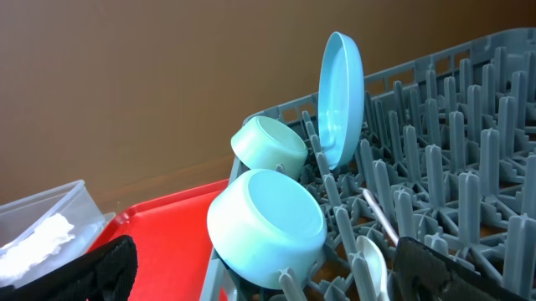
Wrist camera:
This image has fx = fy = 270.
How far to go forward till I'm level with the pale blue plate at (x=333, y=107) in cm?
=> 35.9 cm
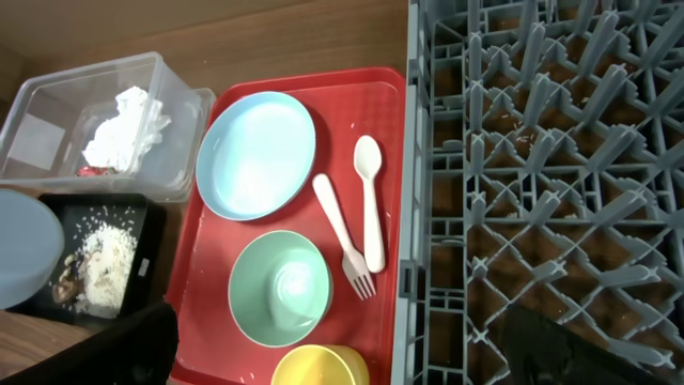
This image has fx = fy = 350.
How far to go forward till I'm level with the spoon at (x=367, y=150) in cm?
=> 32.6 cm
